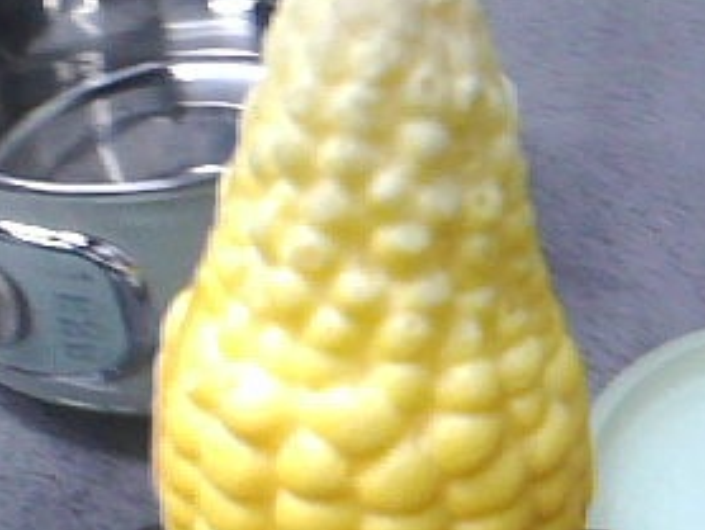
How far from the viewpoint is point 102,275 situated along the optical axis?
45.9cm

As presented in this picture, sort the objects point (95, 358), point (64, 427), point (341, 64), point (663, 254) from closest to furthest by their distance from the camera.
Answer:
point (341, 64)
point (95, 358)
point (64, 427)
point (663, 254)

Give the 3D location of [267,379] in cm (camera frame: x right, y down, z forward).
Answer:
(-0.6, 0.9, 9.7)

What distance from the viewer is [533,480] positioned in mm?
101

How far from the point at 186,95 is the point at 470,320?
1.807ft

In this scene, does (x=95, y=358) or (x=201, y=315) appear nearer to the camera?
(x=201, y=315)

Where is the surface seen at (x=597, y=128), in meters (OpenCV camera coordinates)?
(0.134, -0.075, 0.684)

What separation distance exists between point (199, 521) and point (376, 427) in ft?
0.060

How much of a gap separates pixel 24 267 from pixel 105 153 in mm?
173

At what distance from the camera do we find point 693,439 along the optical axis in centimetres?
49.8

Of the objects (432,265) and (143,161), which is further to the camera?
(143,161)

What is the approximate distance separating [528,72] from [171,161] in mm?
231

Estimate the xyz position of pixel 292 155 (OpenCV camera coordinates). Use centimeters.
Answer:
(-0.4, -0.8, 9.5)

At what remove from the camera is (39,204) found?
45.1 cm

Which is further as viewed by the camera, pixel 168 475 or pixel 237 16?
pixel 237 16

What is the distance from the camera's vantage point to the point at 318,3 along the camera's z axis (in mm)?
95

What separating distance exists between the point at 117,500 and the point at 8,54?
0.231 metres

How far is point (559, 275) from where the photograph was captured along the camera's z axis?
58.9cm

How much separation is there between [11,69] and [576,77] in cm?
31.6

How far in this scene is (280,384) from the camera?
97mm

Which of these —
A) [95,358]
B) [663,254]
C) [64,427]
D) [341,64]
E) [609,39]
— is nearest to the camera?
[341,64]

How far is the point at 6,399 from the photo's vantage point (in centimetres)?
54.9

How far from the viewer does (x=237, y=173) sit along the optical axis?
0.102 meters
